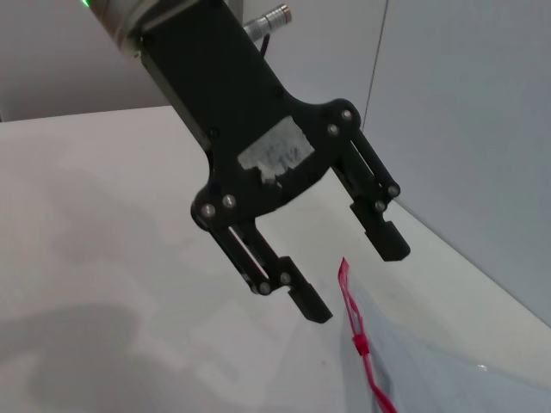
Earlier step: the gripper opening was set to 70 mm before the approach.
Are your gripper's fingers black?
Yes, they are.
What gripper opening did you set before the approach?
70 mm
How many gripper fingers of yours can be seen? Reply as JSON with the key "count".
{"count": 2}
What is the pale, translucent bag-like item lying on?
A white surface.
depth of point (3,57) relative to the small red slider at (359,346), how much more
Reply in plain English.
About 31.7 centimeters.
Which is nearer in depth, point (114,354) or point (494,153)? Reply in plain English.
Point (114,354) is closer to the camera.
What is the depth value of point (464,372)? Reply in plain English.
Around 41.0 centimeters.
